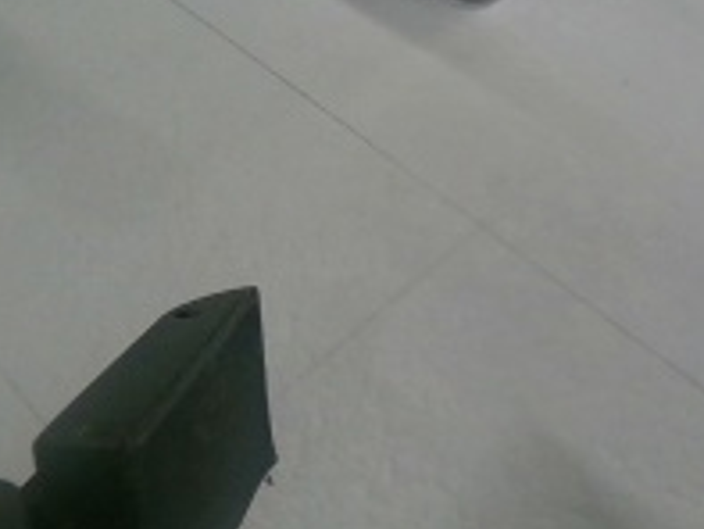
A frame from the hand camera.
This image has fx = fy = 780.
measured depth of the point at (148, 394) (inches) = 3.0
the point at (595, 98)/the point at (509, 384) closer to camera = point at (509, 384)
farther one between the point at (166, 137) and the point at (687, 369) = point at (166, 137)
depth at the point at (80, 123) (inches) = 8.1
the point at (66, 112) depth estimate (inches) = 8.2
